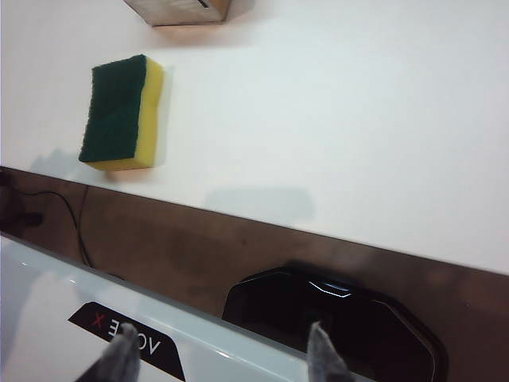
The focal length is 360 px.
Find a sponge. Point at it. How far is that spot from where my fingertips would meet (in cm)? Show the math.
Where the fingertips would meet: pixel (225, 330), depth ≈ 9.6 cm
Sponge: pixel (121, 133), depth ≈ 33.9 cm
Forward = object depth − fingertip depth = 33.9 − 9.6 = 24.3 cm
Right of the fingertips ≈ -12.0 cm
Down from the fingertips ≈ -9.0 cm
Total distance = √(forward² + right² + down²) = √(24.3² + (-12.0)² + (-9.0)²) = 28.6 cm
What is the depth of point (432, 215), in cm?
23.1
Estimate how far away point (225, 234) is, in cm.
121.3
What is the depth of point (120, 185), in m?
0.37
